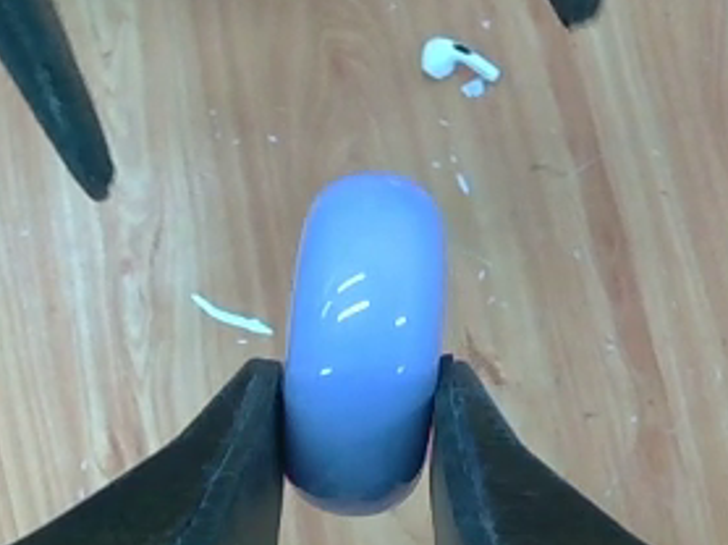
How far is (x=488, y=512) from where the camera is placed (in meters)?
0.091

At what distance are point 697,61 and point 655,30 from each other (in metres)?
0.022

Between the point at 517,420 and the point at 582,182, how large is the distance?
0.102 meters

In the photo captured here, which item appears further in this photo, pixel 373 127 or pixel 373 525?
pixel 373 127

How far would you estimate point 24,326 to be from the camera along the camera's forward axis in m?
0.392

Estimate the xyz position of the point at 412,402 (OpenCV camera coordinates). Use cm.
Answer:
(0.6, 1.6, 12.9)

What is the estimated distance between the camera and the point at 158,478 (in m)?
0.100

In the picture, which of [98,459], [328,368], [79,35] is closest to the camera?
[328,368]

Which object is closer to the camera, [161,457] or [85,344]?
[161,457]

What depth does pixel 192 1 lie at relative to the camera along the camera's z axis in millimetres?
419

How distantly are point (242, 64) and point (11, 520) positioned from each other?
0.196 m

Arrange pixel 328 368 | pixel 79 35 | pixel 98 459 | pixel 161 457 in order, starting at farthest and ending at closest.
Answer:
pixel 79 35 > pixel 98 459 > pixel 328 368 > pixel 161 457

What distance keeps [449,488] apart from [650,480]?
1.049 feet

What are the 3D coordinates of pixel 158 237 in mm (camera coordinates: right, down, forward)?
(-80, -14, 402)

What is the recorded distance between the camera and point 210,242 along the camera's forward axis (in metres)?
0.403

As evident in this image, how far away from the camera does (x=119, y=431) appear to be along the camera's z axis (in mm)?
388

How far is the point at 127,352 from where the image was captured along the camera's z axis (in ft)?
1.290

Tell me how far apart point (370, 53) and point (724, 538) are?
240 millimetres

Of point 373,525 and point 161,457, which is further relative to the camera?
point 373,525

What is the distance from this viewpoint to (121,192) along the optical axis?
0.404 meters

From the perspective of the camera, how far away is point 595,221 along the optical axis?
1.360ft

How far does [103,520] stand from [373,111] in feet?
1.114

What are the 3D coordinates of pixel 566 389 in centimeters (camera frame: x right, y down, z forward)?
(8.1, 4.6, 40.2)
